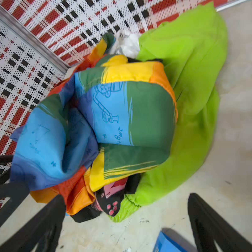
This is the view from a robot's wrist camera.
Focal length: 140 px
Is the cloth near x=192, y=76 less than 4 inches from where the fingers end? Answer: no
